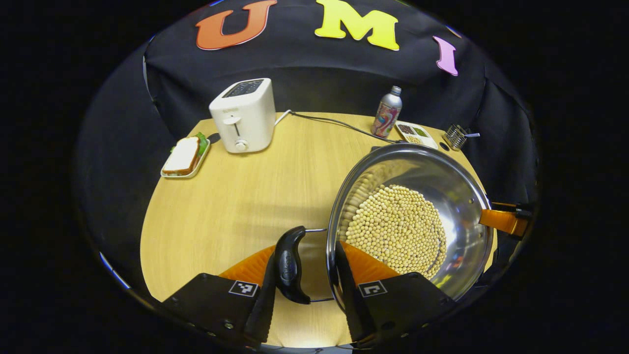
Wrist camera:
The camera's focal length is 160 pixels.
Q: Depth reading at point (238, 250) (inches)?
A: It's about 9.0 inches away.
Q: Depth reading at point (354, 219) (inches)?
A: The depth is 7.9 inches.
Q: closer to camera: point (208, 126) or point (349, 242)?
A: Point (349, 242) is the nearer one.
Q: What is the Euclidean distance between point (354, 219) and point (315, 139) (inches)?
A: Roughly 11.5 inches in a straight line.
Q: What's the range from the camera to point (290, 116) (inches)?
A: 19.4 inches or so.
